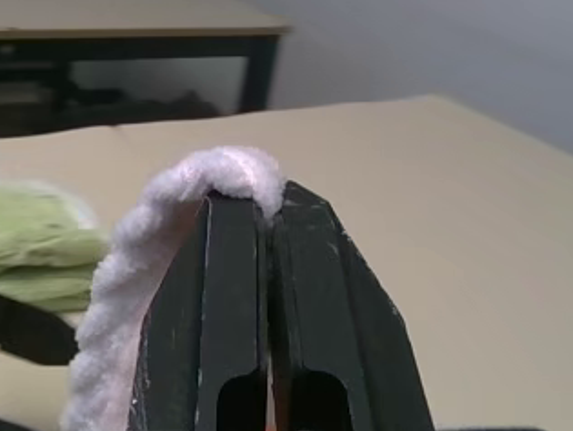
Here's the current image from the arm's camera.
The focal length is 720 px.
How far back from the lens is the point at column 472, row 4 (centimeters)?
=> Roughly 139.2 cm from the viewpoint.
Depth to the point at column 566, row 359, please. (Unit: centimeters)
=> It's about 58.6 cm away.
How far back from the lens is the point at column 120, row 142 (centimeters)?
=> I'd estimate 75.1 cm.
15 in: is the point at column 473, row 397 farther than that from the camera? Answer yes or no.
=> yes
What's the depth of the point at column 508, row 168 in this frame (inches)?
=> Close to 36.9 in.
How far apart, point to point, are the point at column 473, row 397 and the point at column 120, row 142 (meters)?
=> About 0.429 m apart.
